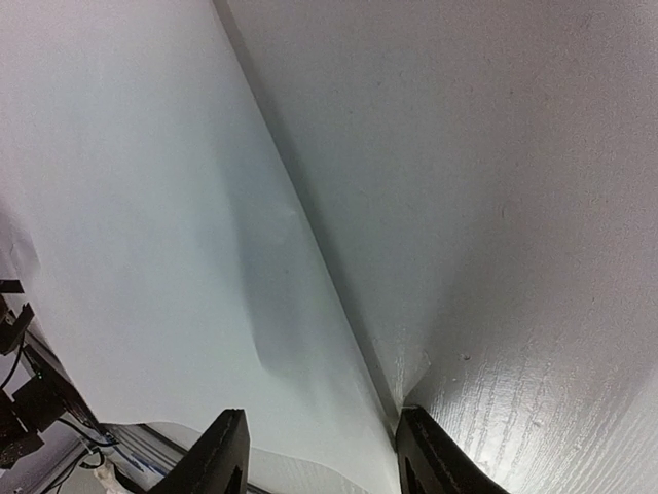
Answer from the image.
1. Which way is the paper at (162, 254) from the gripper, left or right? Reply in plain English.
Should be left.
2. At what distance from the camera does the paper at (162, 254) appear? Reply in plain English.
The depth is 11.1 centimetres.
3. how much up/down does the arm need to go, in the end effector's frame, to face the paper at (162, 254) straight on
Reply in plain English.
Moving 3.6 centimetres up aligns it.
